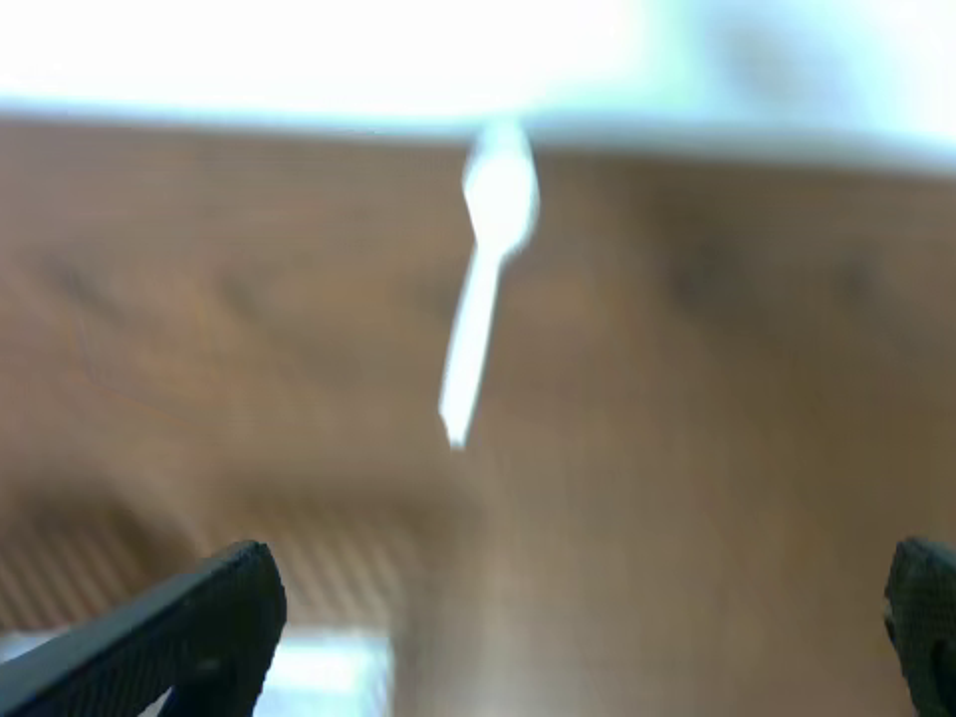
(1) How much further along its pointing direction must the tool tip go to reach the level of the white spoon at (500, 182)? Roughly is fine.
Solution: about 0.31 m
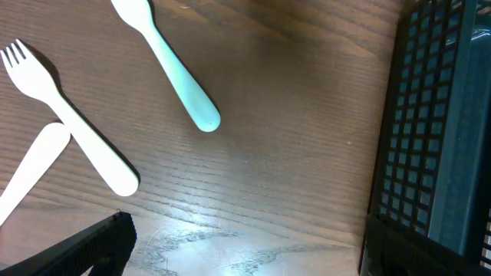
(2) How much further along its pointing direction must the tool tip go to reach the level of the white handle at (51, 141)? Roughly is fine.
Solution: about 0.12 m
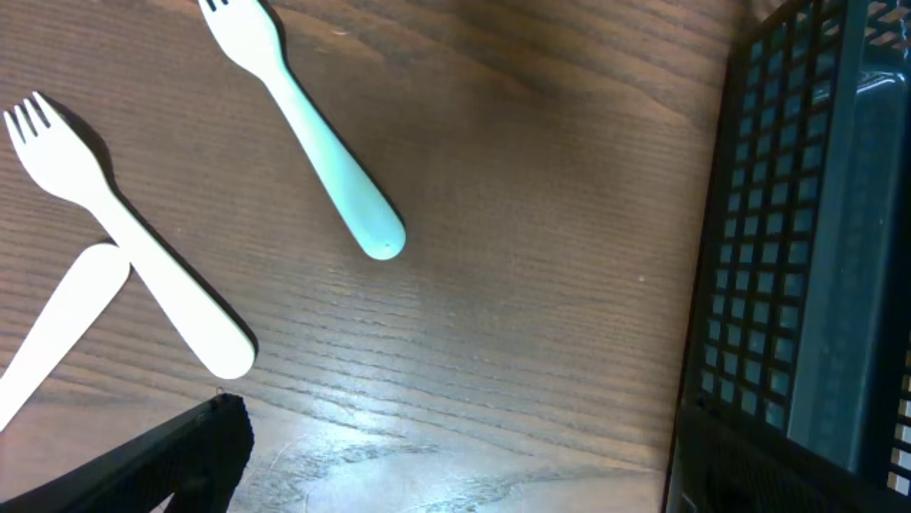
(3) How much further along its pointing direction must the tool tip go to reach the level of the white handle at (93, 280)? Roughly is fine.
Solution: about 0.11 m
